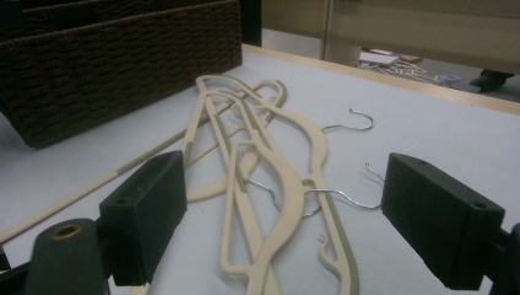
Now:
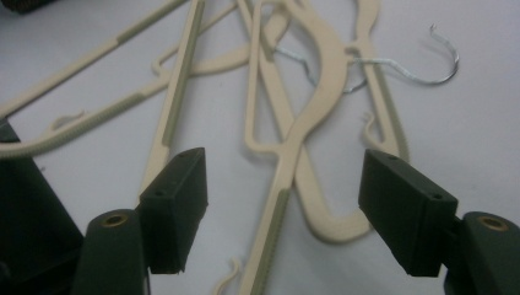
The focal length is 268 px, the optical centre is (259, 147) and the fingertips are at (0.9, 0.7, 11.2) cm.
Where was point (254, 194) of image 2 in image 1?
out of view
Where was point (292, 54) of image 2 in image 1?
[261, 184]
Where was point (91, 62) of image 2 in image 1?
[91, 190]
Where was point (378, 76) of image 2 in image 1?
[329, 203]
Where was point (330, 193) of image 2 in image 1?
out of view
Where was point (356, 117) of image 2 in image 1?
[313, 238]
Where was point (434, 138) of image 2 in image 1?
[378, 255]
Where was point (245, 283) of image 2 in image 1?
out of view
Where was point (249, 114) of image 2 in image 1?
[225, 238]
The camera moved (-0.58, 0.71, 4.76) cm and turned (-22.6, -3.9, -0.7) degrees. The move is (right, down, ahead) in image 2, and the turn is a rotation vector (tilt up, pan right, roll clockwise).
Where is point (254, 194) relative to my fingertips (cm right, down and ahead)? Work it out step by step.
In image 1: out of view, so can't triangulate
Depth by eye ≈ 16.0 cm
Right of the camera = (x − centre x) × depth ÷ focal length = (254 − 259) × 16.0 ÷ 268 = -0.3 cm
Down from the camera = (y − centre y) × depth ÷ focal length = (194 − 147) × 16.0 ÷ 268 = 2.8 cm
Offset = (right, down, depth) − fingertips = (-0.3, 2.8, 16.0) − (0.9, 0.7, 11.2) = (-1.2, 2.1, 4.8) cm
Would the fingertips close on that exact spot? no
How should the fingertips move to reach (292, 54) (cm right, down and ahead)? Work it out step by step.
In image 1: (261, 184)
Lens distortion: small
With the camera's turn undone = (261, 184) rotated by (22.6, 3.9, 0.7) degrees = (280, 77)
Disparity in y = 77 − 54 = 23 px
Pixels from centre = 77 − 147 = -70 px
Depth = (focal length × move down − pixels from centre × move ahead) ÷ disparity = (268 × 0.71 − (-70) × 4.76) ÷ 23 = (190.28 − (-333.2)) ÷ 23 = 523.48 ÷ 23 = 22.8 cm
Right of the camera = (x − centre x) × depth ÷ focal length = (292 − 259) × 22.8 ÷ 268 = 2.8 cm
Down from the camera = (y − centre y) × depth ÷ focal length = (54 − 147) × 22.8 ÷ 268 = -7.9 cm
Offset = (right, down, depth) − fingertips = (2.8, -7.9, 22.8) − (0.9, 0.7, 11.2) = (1.9, -8.6, 11.6) cm
Would the fingertips close on that exact spot? no
